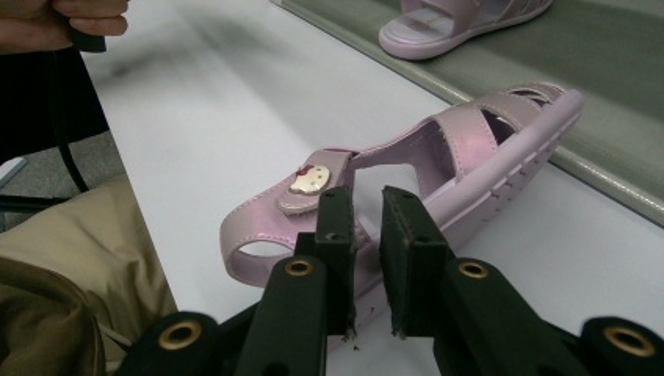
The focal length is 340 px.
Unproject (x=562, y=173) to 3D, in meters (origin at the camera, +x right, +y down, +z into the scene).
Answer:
(0.130, -0.008, 0.190)

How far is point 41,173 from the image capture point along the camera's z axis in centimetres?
134.1

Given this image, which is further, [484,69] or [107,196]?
[107,196]

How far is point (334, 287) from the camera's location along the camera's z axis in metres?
0.074

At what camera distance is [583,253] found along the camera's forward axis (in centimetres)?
16.0

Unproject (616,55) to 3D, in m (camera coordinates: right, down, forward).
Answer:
(0.205, -0.095, 0.244)

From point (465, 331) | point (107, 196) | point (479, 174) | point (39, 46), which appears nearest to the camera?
point (465, 331)

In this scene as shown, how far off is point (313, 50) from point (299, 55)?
0.54 inches

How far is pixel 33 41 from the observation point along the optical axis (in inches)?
11.76

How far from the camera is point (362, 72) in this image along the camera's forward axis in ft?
0.918

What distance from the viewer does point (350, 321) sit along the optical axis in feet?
0.248

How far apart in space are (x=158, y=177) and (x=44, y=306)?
14.9 centimetres

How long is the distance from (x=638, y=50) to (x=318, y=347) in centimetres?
31.9

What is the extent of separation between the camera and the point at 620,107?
0.212 meters

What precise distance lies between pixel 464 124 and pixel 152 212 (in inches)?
7.61

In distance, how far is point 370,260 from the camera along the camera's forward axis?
98 millimetres

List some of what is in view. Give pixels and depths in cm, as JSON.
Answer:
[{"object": "sandal", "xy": [472, 157], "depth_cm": 12.0}]

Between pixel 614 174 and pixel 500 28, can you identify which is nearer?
pixel 614 174
